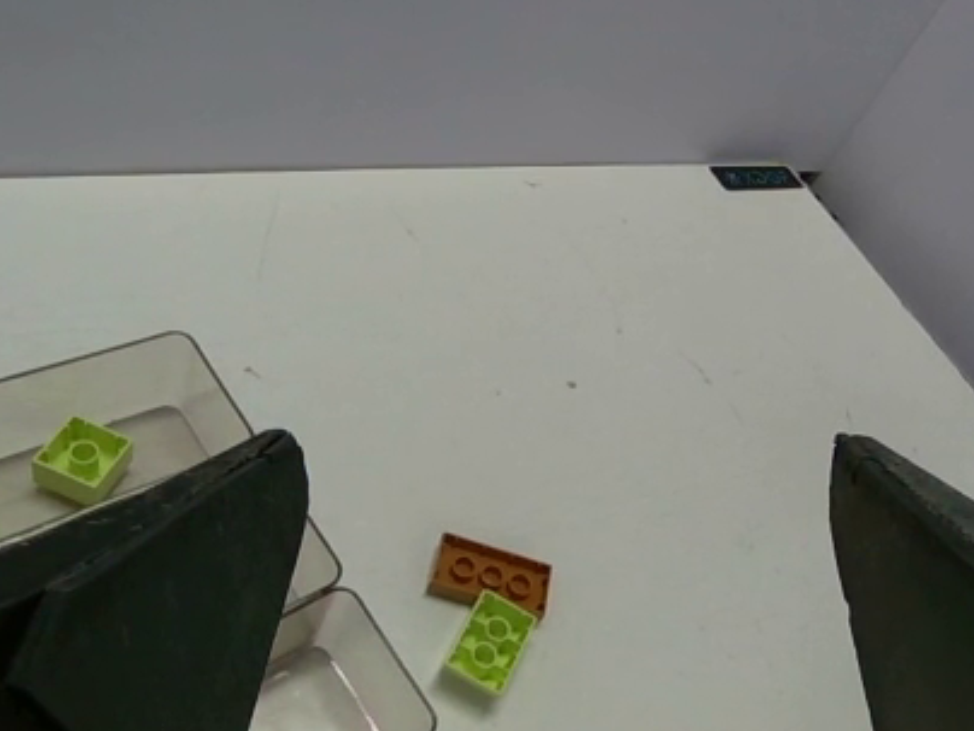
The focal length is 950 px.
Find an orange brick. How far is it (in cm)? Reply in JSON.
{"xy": [466, 568], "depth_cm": 51.0}
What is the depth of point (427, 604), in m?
0.496
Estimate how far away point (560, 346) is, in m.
0.660
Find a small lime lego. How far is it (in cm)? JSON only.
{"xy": [87, 459], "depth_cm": 44.7}
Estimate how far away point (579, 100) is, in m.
0.750
